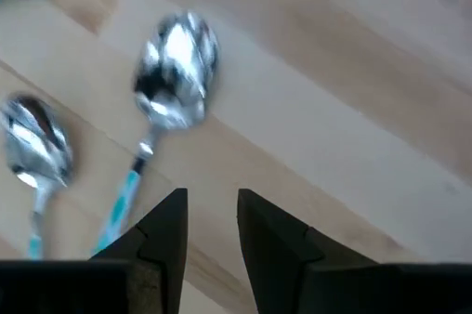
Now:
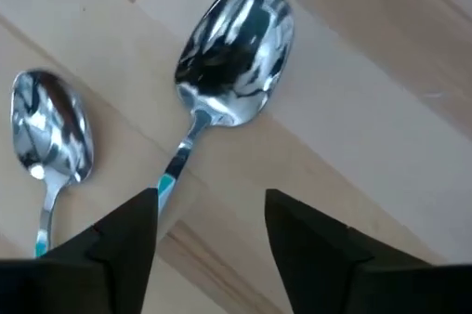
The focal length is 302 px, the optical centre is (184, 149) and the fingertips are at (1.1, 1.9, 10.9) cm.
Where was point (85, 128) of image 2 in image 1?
[64, 139]
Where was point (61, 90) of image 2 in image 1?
[41, 109]
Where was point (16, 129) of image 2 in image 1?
[6, 144]
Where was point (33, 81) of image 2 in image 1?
[17, 103]
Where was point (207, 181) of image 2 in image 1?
[170, 176]
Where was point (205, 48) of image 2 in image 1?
[152, 67]
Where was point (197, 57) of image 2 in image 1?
[148, 74]
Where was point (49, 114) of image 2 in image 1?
[34, 130]
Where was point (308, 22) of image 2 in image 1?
[238, 39]
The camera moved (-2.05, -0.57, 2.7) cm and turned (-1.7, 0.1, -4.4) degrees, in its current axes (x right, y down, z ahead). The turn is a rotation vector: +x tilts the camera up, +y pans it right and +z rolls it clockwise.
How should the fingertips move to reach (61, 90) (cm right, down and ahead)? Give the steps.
Same point in image 1: (41, 109)
Lens distortion: small, but the point shifts too little to triangulate reliably
Estimated depth ≈ 13.1 cm
Right of the camera = (x - centre x) × depth / focal length = (61 - 184) × 13.1 / 302 = -5.3 cm
Down from the camera = (y - centre y) × depth / focal length = (90 - 149) × 13.1 / 302 = -2.6 cm
Offset = (right, down, depth) - fingertips = (-5.3, -2.6, 13.1) - (1.1, 1.9, 10.9) = (-6.4, -4.5, 2.2) cm
Between the fingers? no
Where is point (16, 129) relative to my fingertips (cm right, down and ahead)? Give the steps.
Same point in image 1: (6, 144)
Lens distortion: small
Corrected for the turn = (6, 144) rotated by (1.7, -0.1, 4.4) degrees = (6, 121)
Disparity in x = 6 - 16 = -10 px
Pixels from centre = 6 - 184 = -178 px
Depth = (focal length × move right - pixels from centre × move ahead) / disparity = (302 × (-2.05) - (-178) × 2.7) / (-10) = (-619.1 - (-480.6)) / (-10) = -138.5 / (-10) = 13.8 cm
Right of the camera = (x - centre x) × depth / focal length = (16 - 184) × 13.8 / 302 = -7.7 cm
Down from the camera = (y - centre y) × depth / focal length = (129 - 149) × 13.8 / 302 = -0.9 cm
Offset = (right, down, depth) - fingertips = (-7.7, -0.9, 13.8) - (1.1, 1.9, 10.9) = (-8.8, -2.8, 2.9) cm
Between the fingers? no
